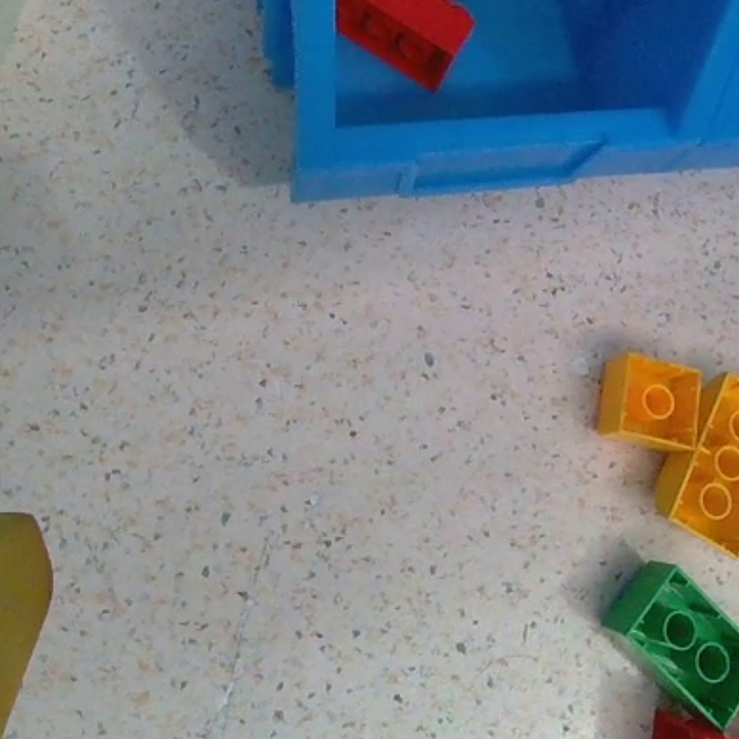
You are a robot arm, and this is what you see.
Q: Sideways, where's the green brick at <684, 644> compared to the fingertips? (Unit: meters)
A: right: 0.098 m
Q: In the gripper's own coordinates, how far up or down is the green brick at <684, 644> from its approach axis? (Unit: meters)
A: down: 0.159 m
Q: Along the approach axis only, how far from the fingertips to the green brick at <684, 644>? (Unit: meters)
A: approximately 0.108 m
